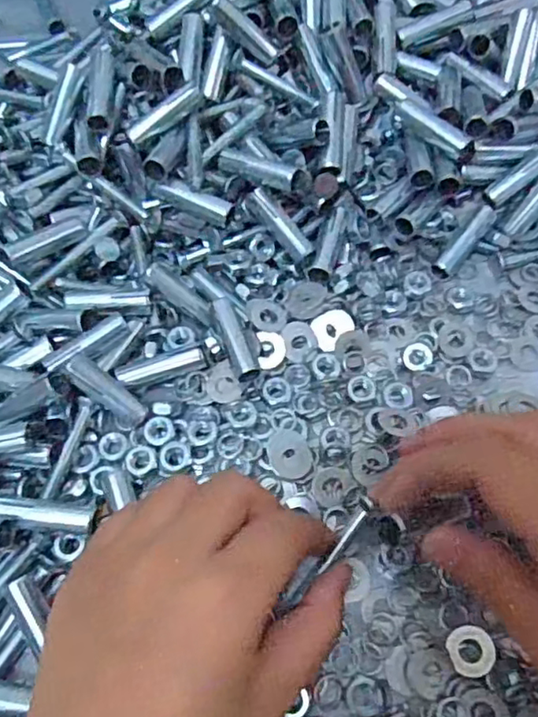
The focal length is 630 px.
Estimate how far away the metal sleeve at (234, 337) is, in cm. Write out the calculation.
Edge pixels: (221, 297), (250, 374)
Actual size ≈ 3.6 cm
Apparent size = √((250 − 221)² + (374 − 297)²) = 82 px
Depth = focal length × actual size / apparent size = 630 × 3.6 / 82 = 27.7 cm
